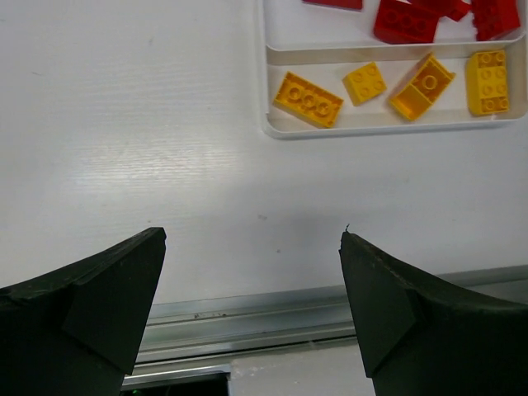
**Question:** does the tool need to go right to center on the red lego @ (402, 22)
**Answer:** yes

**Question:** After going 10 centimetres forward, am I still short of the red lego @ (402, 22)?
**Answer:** yes

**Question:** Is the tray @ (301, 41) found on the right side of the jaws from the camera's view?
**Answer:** yes

